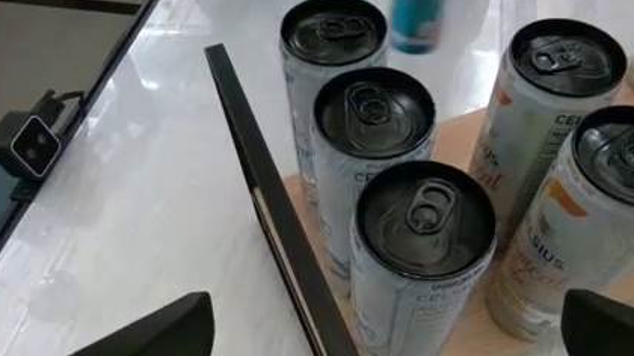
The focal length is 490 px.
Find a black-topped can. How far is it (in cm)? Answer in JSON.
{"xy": [332, 27], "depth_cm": 24.7}
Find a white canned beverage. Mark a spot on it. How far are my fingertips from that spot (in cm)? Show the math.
Where the fingertips would meet: at (391, 326), depth: about 10.9 cm
White canned beverage: at (627, 180), depth: about 19.8 cm
Forward = object depth - fingertip depth = 19.8 - 10.9 = 8.9 cm
Right of the fingertips: about 10.5 cm
Down from the fingertips: about -4.4 cm
Straight-line distance = sqrt(forward^2 + right^2 + down^2) = sqrt(8.9^2 + 10.5^2 + (-4.4)^2) = 14.5 cm
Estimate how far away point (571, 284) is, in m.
0.253
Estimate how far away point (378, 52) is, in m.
0.238
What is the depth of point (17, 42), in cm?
180.7
